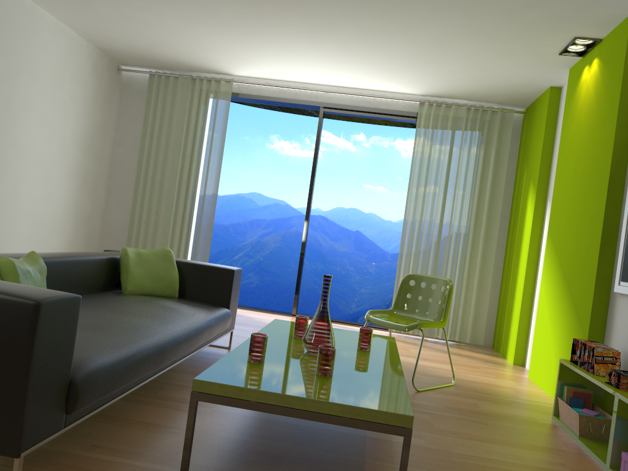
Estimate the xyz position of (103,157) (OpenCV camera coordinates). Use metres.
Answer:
(-2.44, -0.90, 6.30)

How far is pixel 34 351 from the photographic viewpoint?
1.63m

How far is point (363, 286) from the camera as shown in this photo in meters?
12.3

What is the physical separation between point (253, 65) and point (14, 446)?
4.77m

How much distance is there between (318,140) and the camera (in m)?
6.26

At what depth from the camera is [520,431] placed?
10.0 feet

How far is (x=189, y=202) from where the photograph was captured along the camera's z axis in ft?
20.5

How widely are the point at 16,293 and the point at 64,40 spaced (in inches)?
174

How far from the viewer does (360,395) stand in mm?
2083

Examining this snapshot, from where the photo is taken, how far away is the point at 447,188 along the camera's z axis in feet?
19.5

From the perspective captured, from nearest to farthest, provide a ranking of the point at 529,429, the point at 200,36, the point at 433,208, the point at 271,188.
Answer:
the point at 529,429
the point at 200,36
the point at 433,208
the point at 271,188

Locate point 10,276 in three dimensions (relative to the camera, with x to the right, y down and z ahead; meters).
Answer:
(-1.33, 0.18, 2.39)

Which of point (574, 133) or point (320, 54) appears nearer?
point (574, 133)

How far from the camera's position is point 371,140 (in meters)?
12.4

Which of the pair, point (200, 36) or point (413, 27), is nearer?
point (413, 27)

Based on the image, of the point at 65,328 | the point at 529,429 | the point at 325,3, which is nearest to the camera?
the point at 65,328

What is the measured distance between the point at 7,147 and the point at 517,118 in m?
5.09

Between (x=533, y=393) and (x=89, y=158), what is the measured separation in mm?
4984

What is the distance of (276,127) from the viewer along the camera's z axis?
487 inches

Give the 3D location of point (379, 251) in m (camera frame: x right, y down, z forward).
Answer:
(1.47, 0.37, 12.27)

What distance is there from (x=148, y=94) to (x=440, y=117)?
335 cm

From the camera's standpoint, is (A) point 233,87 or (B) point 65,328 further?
(A) point 233,87

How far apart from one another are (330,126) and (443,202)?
6919 millimetres
